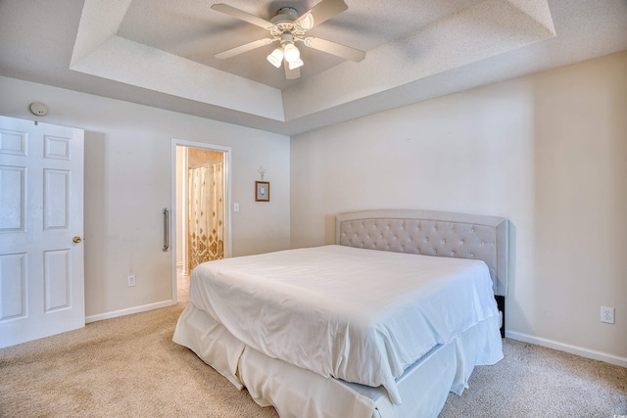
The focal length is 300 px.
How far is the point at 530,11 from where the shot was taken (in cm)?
191

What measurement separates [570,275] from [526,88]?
63.1 inches

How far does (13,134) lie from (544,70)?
449 centimetres

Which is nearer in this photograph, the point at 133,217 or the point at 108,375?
the point at 108,375

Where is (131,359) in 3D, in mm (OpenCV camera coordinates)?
(-1388, 1152, 2258)

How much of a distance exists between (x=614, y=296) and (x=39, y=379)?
4123mm

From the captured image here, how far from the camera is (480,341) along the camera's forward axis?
2.11m

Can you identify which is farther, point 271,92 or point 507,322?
point 271,92

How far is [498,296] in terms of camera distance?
2654mm

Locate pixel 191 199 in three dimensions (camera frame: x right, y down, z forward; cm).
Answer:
(-219, -18, 530)

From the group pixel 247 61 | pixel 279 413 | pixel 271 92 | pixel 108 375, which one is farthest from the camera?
pixel 271 92

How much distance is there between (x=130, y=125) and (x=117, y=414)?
2.77 meters

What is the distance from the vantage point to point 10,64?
238 centimetres

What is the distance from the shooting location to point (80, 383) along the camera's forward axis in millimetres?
1960

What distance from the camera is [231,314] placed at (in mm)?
1933

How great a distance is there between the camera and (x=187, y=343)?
236cm

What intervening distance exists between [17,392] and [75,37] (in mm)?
2364

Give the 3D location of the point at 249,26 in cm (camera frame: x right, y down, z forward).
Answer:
(-52, -149, 241)

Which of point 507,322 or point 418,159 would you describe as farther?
point 418,159

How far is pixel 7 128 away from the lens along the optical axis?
246 cm

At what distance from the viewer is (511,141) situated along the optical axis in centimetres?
263

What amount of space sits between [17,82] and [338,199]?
3.47m

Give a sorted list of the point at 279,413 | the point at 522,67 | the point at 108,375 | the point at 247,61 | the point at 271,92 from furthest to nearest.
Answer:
the point at 271,92
the point at 247,61
the point at 522,67
the point at 108,375
the point at 279,413
